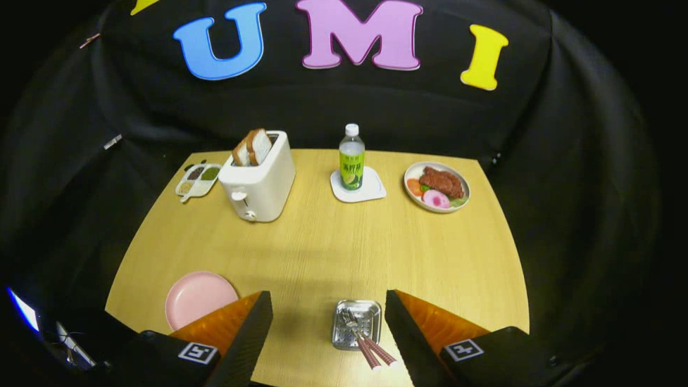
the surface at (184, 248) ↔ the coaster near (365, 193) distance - 53.0 cm
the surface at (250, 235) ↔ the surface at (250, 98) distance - 55.6 cm
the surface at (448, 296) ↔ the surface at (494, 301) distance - 12.2 cm
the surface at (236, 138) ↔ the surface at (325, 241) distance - 65.4 cm
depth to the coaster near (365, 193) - 62.3 cm
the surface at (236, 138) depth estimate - 85.5 cm
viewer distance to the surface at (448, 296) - 39.4 cm
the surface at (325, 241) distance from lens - 51.4 cm
